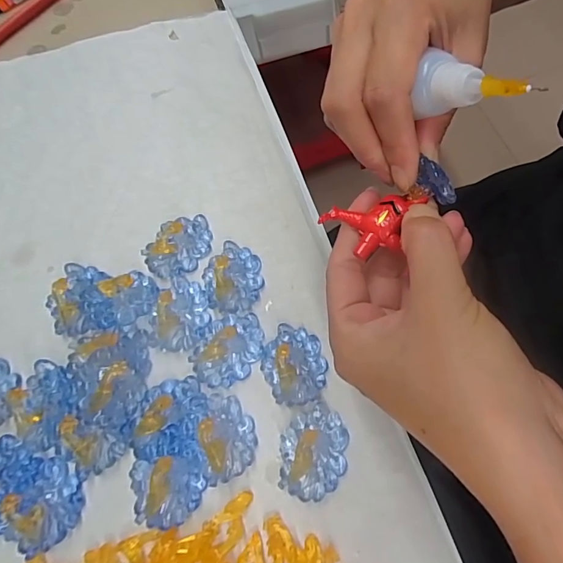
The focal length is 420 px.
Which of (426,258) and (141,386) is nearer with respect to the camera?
(426,258)

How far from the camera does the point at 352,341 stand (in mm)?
161

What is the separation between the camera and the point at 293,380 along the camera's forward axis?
0.218 meters

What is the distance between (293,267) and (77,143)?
0.525ft

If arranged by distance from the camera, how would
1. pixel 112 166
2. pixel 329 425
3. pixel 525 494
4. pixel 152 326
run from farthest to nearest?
pixel 112 166 → pixel 152 326 → pixel 329 425 → pixel 525 494

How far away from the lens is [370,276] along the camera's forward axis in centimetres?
19.1

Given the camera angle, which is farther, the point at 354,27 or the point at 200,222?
the point at 200,222

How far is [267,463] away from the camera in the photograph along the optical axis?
21.5 cm

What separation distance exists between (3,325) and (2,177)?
0.294 feet

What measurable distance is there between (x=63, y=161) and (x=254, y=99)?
0.401ft

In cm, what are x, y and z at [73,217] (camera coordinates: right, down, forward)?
(-11.7, -4.0, 26.1)

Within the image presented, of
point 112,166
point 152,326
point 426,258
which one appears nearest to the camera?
point 426,258

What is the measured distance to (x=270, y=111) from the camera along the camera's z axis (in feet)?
0.873

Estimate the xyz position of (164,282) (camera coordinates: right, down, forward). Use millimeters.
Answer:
(-60, -2, 242)

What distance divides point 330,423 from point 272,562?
0.188 ft

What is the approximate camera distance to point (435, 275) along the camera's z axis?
0.141 metres

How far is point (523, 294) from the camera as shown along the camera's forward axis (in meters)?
0.251

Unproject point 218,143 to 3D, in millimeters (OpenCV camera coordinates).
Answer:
(-38, -89, 265)

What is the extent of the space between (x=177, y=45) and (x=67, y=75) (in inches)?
2.94

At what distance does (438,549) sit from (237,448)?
0.320 ft

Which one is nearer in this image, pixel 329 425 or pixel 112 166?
pixel 329 425

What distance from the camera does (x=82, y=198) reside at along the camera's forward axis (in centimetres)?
26.5

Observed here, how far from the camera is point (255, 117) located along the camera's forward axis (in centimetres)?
26.5
